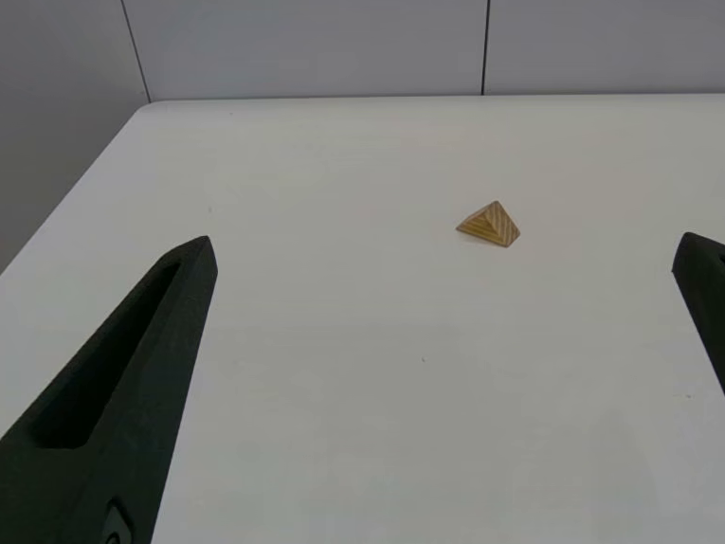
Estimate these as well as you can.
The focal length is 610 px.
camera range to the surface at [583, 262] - 0.456 metres
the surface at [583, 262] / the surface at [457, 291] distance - 0.104 metres
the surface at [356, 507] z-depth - 0.311 metres
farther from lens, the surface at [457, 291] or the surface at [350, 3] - The surface at [350, 3]
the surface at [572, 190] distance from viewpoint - 0.539 metres
